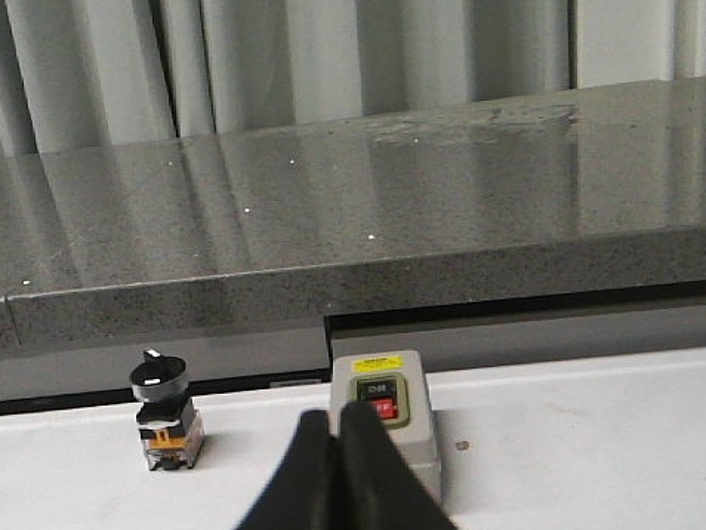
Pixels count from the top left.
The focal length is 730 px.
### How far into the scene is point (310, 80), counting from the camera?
Roughly 113.2 cm

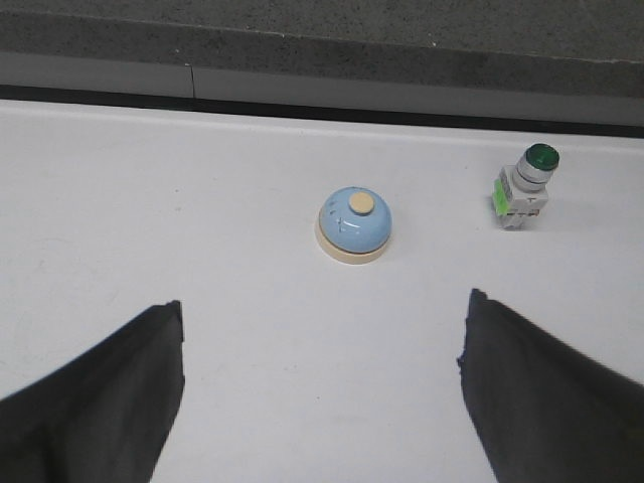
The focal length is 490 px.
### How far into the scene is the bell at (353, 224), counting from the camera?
Roughly 38.3 cm

